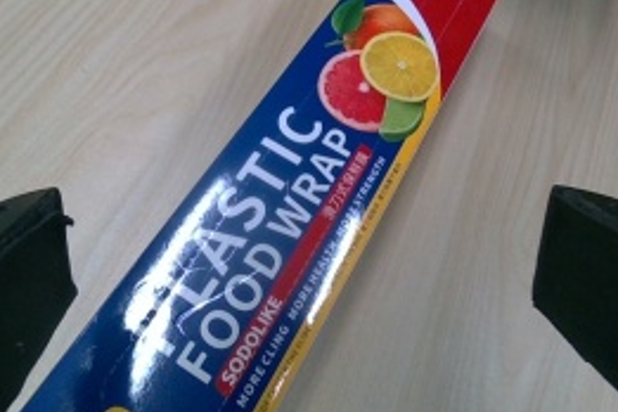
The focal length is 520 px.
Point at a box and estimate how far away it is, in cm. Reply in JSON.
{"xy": [164, 387], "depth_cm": 12.8}
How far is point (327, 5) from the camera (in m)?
0.26
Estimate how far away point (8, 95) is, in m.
0.21
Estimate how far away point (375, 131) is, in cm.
16.8
